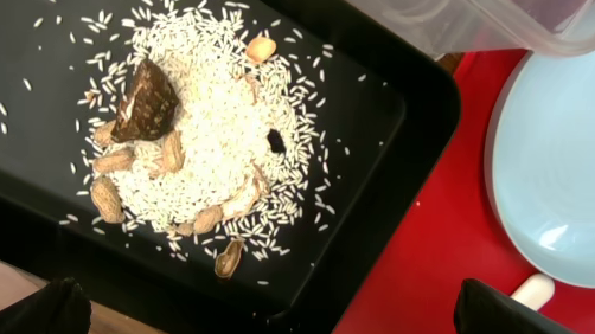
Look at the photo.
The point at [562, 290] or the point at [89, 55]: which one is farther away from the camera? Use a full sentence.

Comparing the point at [89, 55] and the point at [562, 290], the more distant object is the point at [562, 290].

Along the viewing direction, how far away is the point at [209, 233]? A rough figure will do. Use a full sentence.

By my estimate, the point at [209, 233] is 0.23m from the camera.

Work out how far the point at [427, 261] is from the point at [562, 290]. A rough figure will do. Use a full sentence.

A string stretched from the point at [427, 261] to the point at [562, 290] would measure 0.11m.

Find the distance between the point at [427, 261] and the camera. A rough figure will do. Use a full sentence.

The camera depth at the point at [427, 261] is 0.26m.

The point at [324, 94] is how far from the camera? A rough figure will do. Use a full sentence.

The camera's distance to the point at [324, 94] comes out to 0.23m.

